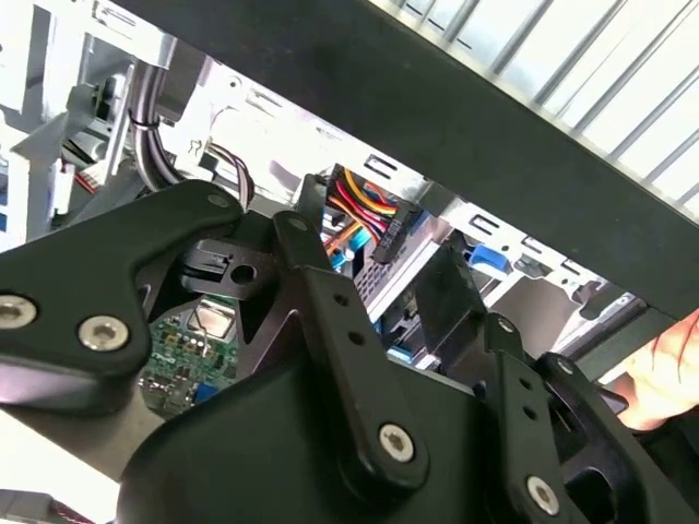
### What's the range from the camera to the surface at (258, 75)?
A: 0.19 metres
B: 0.13 metres
B

### Judging from the image, how far is the surface at (450, 498) from the surface at (69, 289)?
A: 0.13 metres
B: 0.04 metres
C: 0.07 metres
C

### Distance from the surface at (318, 331) to the surface at (258, 75)?
A: 0.04 metres
B: 0.09 metres
B

